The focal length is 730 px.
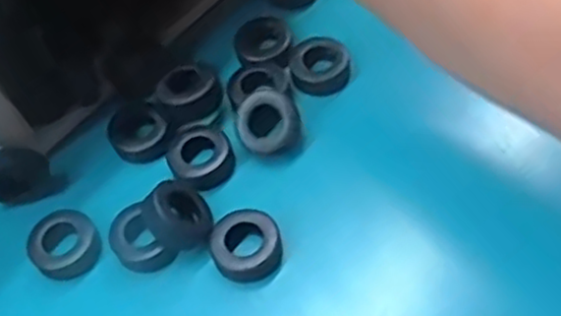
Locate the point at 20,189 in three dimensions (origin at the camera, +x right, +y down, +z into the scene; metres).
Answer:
(-0.153, 0.018, 0.427)

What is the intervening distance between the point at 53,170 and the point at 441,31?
0.241 metres

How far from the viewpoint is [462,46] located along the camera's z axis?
0.331 metres

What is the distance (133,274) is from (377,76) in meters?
0.189

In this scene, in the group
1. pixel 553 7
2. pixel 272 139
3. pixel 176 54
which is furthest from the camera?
pixel 176 54

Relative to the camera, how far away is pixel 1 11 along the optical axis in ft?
1.459

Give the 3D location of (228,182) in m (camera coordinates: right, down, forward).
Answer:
(-0.030, 0.014, 0.415)

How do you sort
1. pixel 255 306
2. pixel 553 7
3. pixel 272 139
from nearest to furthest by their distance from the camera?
pixel 553 7 → pixel 255 306 → pixel 272 139

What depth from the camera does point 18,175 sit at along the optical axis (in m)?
0.424

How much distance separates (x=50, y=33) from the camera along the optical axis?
0.460m

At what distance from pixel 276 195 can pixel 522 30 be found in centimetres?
16.4

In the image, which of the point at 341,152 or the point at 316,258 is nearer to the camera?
the point at 316,258

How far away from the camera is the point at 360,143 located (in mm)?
431

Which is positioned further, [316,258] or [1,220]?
[1,220]

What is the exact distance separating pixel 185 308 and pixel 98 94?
0.524ft

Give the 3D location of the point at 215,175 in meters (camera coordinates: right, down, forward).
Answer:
(-0.038, 0.010, 0.421)

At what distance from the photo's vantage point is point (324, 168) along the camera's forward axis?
0.421 meters

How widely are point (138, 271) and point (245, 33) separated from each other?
171mm

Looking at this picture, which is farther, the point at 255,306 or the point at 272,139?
the point at 272,139

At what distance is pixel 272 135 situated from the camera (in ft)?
1.381

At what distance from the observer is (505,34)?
0.310 m

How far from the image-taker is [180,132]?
439 millimetres
